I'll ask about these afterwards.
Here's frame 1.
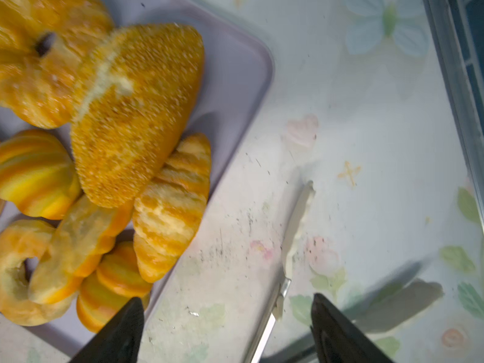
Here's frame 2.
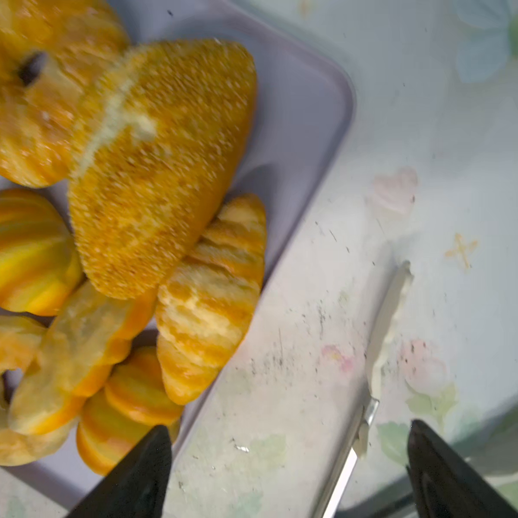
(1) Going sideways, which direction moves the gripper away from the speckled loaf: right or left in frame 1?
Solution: right
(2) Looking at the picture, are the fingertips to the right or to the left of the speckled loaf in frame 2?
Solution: right
